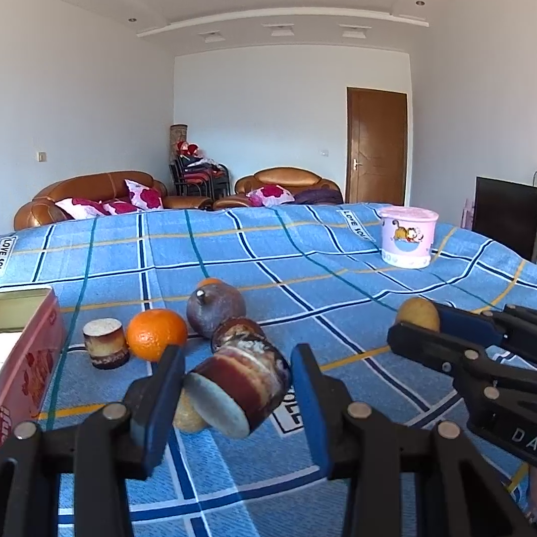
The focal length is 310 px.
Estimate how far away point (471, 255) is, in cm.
38.1
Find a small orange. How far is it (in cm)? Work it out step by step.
Pixel: (151, 330)
Edges: (129, 348), (181, 316)
Size in the image = sqrt((181 - 129)^2 + (348 - 316)^2) = 61 px
True size: about 4.6 cm
Depth = focal length * true size / size in the image = 310 * 4.6 / 61 = 23.4 cm
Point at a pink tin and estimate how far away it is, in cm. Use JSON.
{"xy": [407, 228], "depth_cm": 40.4}
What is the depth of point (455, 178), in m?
2.672
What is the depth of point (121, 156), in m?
3.305
